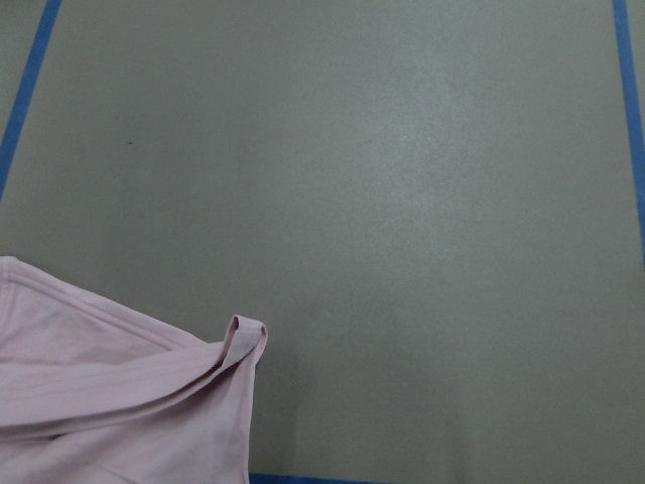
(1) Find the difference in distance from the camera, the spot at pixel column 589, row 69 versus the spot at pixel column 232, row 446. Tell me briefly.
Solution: 0.080 m, approximately.
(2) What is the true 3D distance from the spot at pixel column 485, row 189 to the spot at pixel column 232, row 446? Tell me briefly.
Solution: They're about 0.210 m apart.
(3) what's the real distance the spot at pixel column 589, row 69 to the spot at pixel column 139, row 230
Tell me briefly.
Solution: Roughly 0.318 m.
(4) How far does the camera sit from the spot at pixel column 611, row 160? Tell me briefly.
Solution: Close to 0.302 m.
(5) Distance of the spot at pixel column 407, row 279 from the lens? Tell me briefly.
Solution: Approximately 0.274 m.
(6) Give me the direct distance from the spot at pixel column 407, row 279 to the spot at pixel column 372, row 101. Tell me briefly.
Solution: Around 0.122 m.
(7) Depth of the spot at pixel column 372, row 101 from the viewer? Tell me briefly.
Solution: Roughly 0.309 m.
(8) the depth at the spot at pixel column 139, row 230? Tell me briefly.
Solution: It's roughly 0.277 m from the lens.
